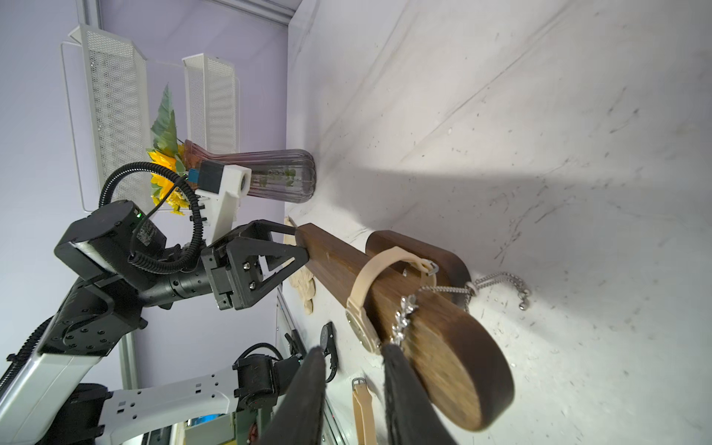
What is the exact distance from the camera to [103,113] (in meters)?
0.444

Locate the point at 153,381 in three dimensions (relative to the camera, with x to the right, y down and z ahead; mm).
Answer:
(-561, 434, 706)

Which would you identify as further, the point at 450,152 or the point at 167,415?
the point at 167,415

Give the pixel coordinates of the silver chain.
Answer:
(404, 312)

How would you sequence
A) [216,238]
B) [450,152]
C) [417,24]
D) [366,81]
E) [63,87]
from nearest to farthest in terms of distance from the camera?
1. [450,152]
2. [417,24]
3. [216,238]
4. [366,81]
5. [63,87]

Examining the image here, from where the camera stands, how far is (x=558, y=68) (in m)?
0.141

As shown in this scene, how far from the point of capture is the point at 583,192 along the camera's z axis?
133 millimetres

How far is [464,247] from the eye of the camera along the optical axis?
0.198m

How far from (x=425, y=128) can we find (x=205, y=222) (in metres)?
0.257

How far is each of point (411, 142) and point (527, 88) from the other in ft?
0.345

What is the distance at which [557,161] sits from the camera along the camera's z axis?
0.142 m

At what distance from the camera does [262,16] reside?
63.0 centimetres

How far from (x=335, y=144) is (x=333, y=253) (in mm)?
236

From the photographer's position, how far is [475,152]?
0.612 ft

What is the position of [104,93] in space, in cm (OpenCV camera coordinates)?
(-43.6, -20.3, 43.8)

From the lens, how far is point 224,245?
271 millimetres

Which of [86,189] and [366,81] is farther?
[86,189]

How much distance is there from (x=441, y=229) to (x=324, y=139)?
0.295 metres
